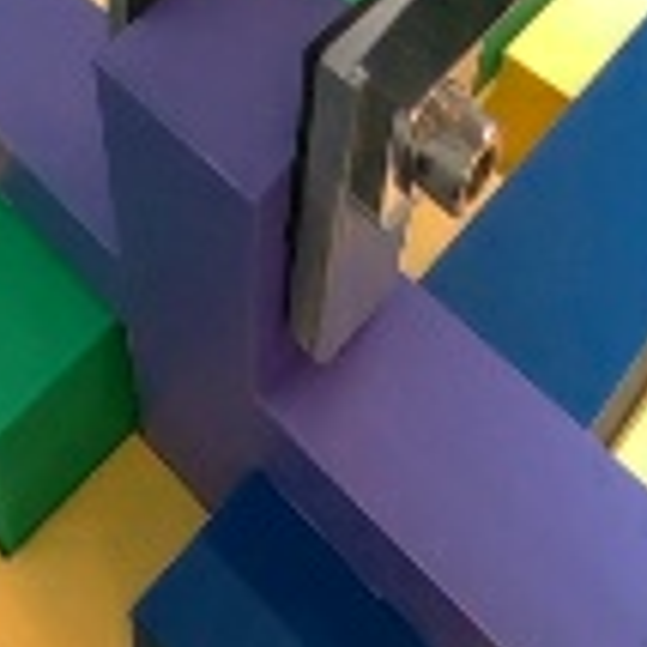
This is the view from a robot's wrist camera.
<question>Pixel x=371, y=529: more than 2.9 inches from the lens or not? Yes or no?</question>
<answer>yes</answer>
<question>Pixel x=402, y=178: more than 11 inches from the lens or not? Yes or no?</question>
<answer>no</answer>
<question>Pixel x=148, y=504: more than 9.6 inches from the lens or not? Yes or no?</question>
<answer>no</answer>
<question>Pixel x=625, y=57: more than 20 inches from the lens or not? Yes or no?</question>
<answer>no</answer>
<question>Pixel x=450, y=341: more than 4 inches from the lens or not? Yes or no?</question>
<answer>yes</answer>
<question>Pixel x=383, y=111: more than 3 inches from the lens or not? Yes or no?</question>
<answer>yes</answer>
